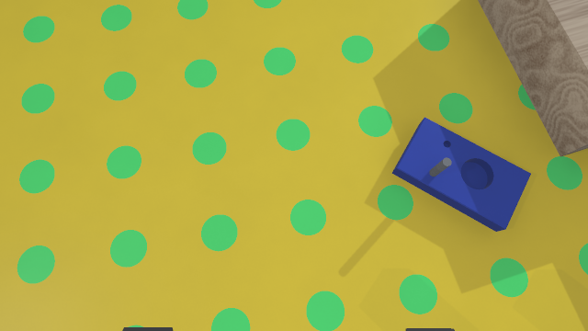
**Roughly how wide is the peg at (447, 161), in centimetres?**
0.5

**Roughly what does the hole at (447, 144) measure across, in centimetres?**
0.4

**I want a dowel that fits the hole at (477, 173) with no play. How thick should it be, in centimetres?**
1.8

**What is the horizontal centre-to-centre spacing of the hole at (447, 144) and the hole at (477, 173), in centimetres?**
2.3

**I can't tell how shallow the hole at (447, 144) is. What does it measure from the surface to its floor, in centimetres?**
0.4

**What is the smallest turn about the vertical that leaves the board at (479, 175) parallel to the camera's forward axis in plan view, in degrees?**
58

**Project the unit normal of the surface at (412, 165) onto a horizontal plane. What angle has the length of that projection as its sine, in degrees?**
0

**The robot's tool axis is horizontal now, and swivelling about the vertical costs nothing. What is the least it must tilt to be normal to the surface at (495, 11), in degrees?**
0

